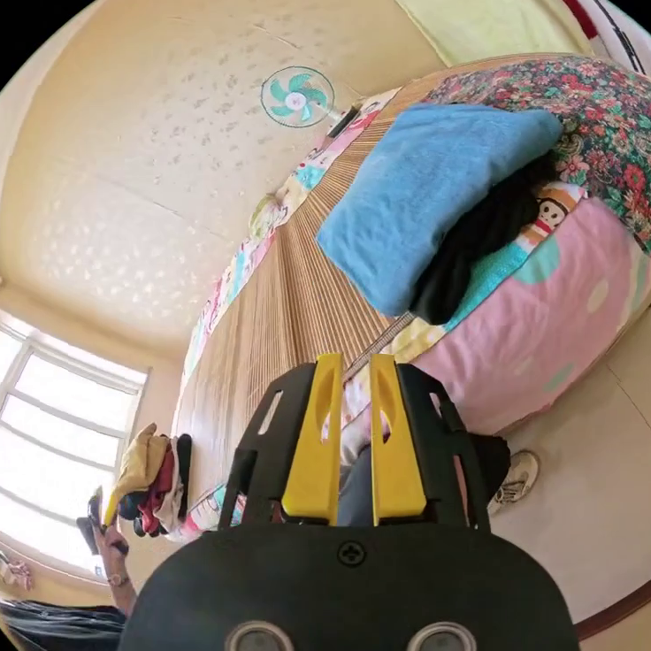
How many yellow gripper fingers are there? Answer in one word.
Two
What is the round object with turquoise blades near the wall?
An electric fan
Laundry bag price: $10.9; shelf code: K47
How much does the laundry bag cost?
$10.9
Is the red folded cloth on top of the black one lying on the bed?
Yes, but it's blue, not red.
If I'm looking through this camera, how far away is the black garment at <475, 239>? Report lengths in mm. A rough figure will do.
approximately 160 millimeters
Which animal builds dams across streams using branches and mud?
The beaver
